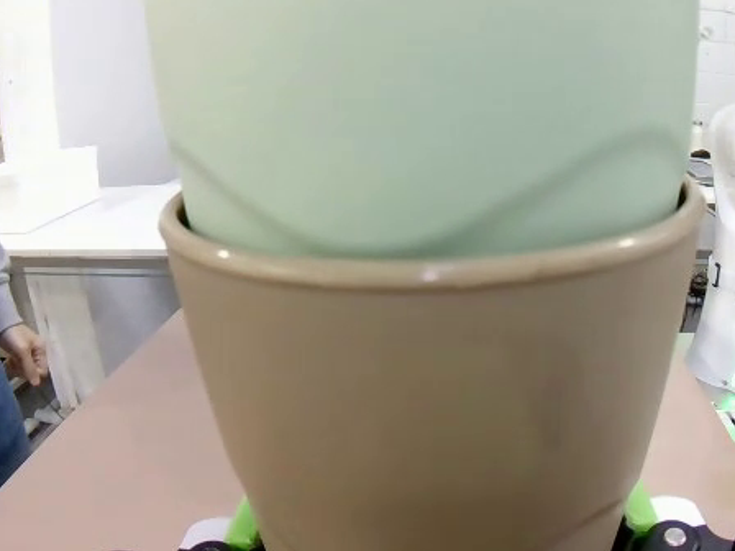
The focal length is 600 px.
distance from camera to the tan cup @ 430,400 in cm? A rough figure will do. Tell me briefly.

6 centimeters.

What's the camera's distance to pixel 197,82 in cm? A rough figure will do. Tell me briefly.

About 6 centimeters from the camera.

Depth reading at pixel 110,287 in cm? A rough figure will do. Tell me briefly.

About 205 centimeters.

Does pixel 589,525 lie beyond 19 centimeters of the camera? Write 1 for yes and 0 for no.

0

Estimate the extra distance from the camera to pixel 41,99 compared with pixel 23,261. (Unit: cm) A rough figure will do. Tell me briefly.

Approximately 58 centimeters.

